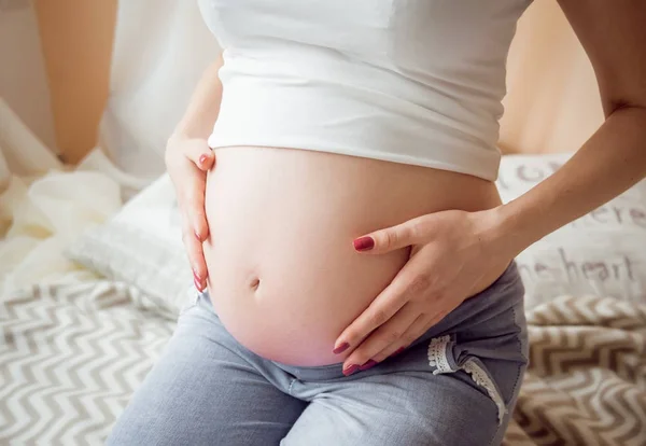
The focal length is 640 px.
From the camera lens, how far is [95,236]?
4.10 ft

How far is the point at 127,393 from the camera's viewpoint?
979 mm

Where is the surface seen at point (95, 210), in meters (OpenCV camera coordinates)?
(-0.51, -0.03, 1.44)

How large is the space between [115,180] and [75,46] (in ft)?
1.18

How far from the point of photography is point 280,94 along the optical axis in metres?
0.69

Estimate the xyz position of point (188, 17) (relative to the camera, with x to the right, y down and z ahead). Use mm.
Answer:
(-282, -432, 1352)

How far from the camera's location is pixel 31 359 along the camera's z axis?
1021 mm

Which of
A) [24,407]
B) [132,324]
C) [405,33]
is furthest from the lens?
[132,324]

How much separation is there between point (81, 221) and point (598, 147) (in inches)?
42.7

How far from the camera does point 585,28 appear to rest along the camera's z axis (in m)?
0.65

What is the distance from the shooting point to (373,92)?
66 cm

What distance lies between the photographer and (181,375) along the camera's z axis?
75 centimetres

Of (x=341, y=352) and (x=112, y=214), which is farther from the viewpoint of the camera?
(x=112, y=214)

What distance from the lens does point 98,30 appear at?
157 centimetres

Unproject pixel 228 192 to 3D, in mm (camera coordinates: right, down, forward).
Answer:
(-105, -34, 717)

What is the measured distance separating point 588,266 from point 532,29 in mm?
461

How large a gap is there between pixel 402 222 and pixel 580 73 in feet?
2.53

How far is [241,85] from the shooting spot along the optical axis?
743 millimetres

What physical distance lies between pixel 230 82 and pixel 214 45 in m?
0.67

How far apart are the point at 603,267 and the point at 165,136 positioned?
992mm

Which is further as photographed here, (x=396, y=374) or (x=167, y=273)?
(x=167, y=273)

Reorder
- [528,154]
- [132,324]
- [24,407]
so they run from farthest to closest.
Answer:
[528,154], [132,324], [24,407]

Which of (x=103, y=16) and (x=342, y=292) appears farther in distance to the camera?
(x=103, y=16)
